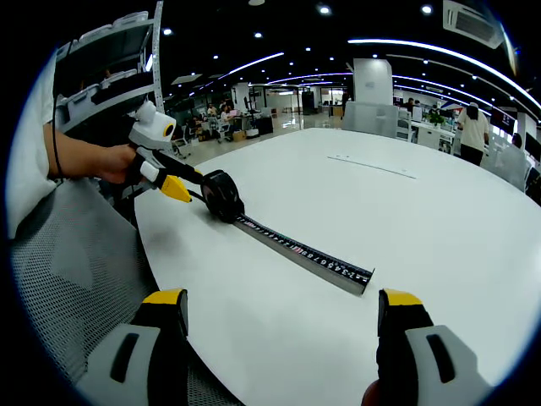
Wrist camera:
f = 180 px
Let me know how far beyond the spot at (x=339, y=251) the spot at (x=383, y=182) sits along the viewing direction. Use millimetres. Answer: 162 millimeters
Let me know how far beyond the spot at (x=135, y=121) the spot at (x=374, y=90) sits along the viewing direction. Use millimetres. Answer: 3795 millimeters
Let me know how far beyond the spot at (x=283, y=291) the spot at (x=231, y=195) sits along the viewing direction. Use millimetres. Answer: 104 millimeters
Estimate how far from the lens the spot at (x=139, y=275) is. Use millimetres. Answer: 222 millimeters
